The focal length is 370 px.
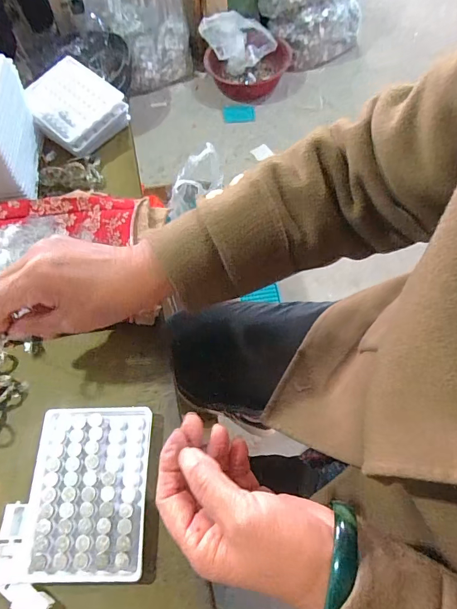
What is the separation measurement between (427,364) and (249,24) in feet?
5.791

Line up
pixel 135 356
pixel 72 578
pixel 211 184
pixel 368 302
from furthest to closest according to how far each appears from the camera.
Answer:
1. pixel 211 184
2. pixel 368 302
3. pixel 135 356
4. pixel 72 578

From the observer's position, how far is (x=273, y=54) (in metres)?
1.637

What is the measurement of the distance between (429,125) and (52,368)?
0.355m

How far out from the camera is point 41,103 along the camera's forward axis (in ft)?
1.618

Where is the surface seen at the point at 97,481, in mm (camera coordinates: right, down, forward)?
(-107, 145, 291)

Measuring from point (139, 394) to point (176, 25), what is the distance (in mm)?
1779

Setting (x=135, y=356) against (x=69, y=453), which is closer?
(x=69, y=453)

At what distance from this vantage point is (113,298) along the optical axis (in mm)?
280

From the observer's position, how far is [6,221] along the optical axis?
1.372 ft

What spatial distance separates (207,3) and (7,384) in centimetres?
184.7

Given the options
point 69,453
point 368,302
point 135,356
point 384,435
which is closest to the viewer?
point 384,435

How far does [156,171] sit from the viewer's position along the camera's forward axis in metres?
1.554

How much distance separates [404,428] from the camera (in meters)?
0.219

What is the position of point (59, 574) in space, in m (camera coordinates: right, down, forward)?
(-0.126, 0.201, 0.258)

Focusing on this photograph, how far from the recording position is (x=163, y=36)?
160.9 centimetres

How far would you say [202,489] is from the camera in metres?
0.211

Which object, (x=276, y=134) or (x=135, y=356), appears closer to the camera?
(x=135, y=356)

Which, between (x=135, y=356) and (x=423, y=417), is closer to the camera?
(x=423, y=417)

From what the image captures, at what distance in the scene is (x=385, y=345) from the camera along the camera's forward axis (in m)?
0.248

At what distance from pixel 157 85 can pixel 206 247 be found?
167.8 cm

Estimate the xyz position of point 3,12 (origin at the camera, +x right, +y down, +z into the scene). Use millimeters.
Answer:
(-737, -946, 1277)
